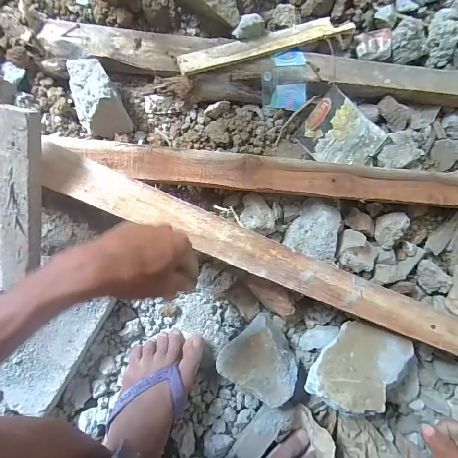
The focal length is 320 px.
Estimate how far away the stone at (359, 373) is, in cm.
47.7
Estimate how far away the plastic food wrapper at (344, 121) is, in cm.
54.2
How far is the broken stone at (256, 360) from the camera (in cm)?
50.7
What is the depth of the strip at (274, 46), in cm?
52.6
